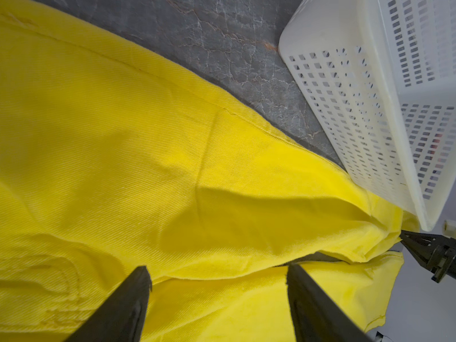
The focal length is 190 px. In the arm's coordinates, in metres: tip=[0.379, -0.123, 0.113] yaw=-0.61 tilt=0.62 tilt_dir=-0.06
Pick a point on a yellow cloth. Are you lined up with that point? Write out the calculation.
Yellow cloth: pixel (107, 166)
Where the gripper would land, going straight down: (170, 227)
Gap right in the image ≈ -0.039 m
Gap up in the image ≈ 0.045 m
Image right, in the arm's axes = (cos(yaw), sin(yaw)) = (cos(-0.61), sin(-0.61)) = (0.820, -0.573)
Image up, in the arm's axes = (-sin(yaw), cos(yaw)) = (0.573, 0.820)
Move = gap right × image right + gap up × image up = -0.039 × (0.820, -0.573) + 0.045 × (0.573, 0.820) = (-0.006, 0.059) m
Target = tip + move = (0.379, -0.123) + (-0.006, 0.059) = (0.373, -0.064) m
Length of the move = √((-0.006)² + 0.059²) = 0.059 m
Lined up (within 0.02 m)? 0.059 ≥ 0.02, so no
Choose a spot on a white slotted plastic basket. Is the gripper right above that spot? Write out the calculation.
White slotted plastic basket: pixel (384, 62)
Where the gripper would land, going straight down: (170, 227)
Gap right in the image ≈ 0.121 m
Gap up in the image ≈ 0.109 m
Image right, in the arm's axes = (cos(yaw), sin(yaw)) = (cos(-0.61), sin(-0.61)) = (0.820, -0.573)
Image up, in the arm's axes = (-sin(yaw), cos(yaw)) = (0.573, 0.820)
Move = gap right × image right + gap up × image up = 0.121 × (0.820, -0.573) + 0.109 × (0.573, 0.820) = (0.162, 0.020) m
Target = tip + move = (0.379, -0.123) + (0.162, 0.020) = (0.541, -0.103) m
Length of the move = √(0.162² + 0.020²) = 0.163 m
Lined up (within 0.02 m)? 0.163 ≥ 0.02, so no
